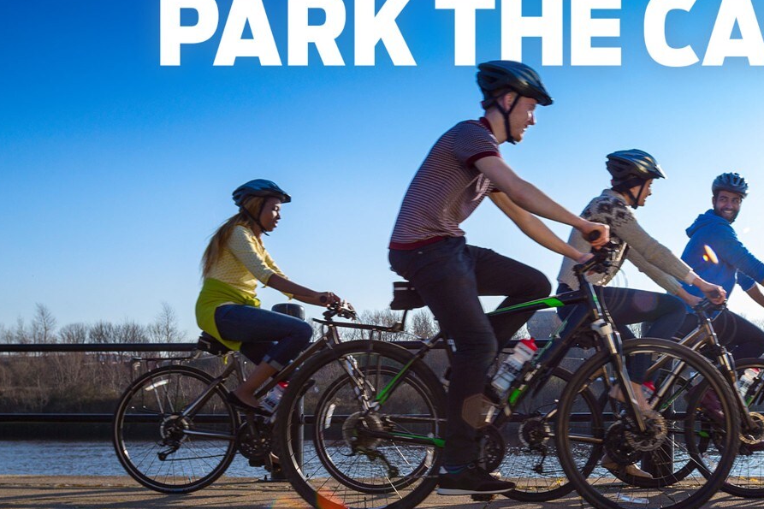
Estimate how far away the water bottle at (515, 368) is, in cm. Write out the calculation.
Endpoints: (533, 339), (495, 388)
Real span ≈ 25.6 cm
Span in the image = √((533 - 495)² + (388 - 339)²) = 62 px
Focal length ≈ 920 px
Depth = focal length × real span / span in the image = 920 × 25.6 / 62 = 379.9 cm
